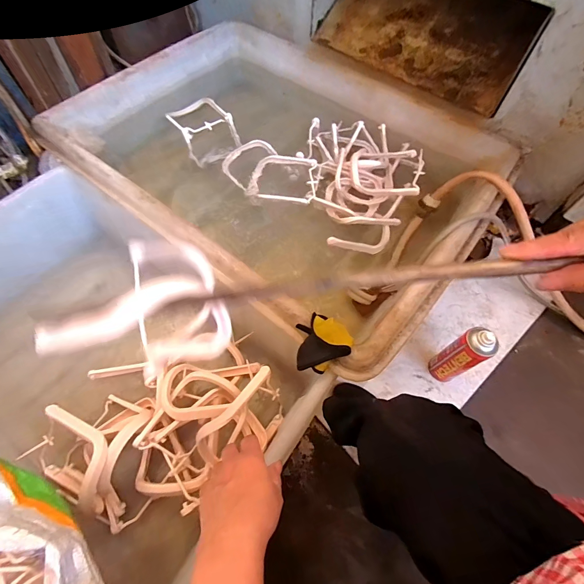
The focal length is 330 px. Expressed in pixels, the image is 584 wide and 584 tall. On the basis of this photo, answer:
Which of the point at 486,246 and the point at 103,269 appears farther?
the point at 486,246

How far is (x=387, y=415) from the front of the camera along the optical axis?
0.352 meters

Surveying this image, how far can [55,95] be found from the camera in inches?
41.17

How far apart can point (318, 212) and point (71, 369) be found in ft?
2.502

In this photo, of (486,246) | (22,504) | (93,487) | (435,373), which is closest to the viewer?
(22,504)

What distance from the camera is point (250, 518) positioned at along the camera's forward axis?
28.7cm

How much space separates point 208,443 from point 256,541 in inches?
17.51

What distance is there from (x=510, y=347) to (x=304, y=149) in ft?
2.705

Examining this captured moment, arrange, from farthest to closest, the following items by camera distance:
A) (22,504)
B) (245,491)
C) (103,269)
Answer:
(103,269) → (22,504) → (245,491)

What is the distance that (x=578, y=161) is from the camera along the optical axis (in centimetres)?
89.1

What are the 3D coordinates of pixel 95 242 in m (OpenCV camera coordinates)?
(-0.601, -0.151, 1.002)

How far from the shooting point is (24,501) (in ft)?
1.453

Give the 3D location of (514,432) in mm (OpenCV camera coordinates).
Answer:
(571, 361, 844)

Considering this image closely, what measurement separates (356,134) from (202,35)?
63.1 centimetres

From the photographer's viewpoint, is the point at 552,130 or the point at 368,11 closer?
the point at 552,130

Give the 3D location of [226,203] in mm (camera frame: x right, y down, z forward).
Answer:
(-180, -243, 898)

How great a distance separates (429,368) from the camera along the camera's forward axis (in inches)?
32.86

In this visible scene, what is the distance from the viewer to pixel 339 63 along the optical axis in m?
1.089

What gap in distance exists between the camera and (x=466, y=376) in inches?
32.76

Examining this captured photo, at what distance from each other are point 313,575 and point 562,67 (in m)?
1.257

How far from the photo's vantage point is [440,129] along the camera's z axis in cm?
100.1

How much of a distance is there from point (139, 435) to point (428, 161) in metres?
1.113

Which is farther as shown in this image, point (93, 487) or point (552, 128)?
point (552, 128)
